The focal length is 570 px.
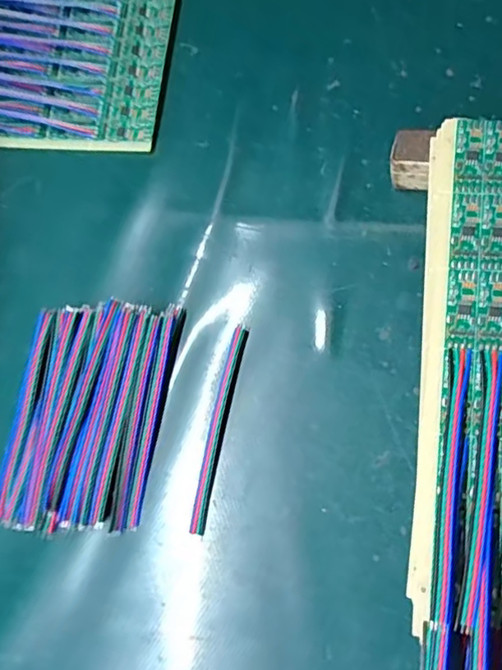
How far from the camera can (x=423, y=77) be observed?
28.3cm

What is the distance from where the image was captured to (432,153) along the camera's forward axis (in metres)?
0.24

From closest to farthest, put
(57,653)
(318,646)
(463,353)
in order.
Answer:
(463,353)
(318,646)
(57,653)

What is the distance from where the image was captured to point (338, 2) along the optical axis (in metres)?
0.31

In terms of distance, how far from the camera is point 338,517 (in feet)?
0.82

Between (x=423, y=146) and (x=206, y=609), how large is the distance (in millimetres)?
225

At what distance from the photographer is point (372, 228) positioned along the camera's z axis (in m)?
0.27

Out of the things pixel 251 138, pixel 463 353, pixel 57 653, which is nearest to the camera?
pixel 463 353

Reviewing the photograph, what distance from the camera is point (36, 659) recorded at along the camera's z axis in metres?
0.27

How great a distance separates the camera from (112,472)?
27.5cm

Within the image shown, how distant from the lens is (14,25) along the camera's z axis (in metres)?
0.34

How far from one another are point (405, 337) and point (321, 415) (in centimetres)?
5.3

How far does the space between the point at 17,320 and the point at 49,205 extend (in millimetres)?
61

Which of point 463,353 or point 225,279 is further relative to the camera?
point 225,279

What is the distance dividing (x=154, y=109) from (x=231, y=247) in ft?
0.29

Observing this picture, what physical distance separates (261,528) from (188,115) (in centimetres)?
21.3

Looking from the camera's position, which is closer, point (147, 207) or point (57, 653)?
point (57, 653)

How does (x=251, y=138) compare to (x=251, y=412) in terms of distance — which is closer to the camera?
(x=251, y=412)

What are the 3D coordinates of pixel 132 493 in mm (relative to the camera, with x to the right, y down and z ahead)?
(-49, 71, 274)

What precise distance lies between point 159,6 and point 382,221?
17.4 cm

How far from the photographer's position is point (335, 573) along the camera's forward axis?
244 mm

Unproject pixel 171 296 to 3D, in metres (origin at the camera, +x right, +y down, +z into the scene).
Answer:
(-0.035, -0.019, 0.291)

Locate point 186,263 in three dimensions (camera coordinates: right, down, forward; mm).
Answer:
(-28, -36, 294)
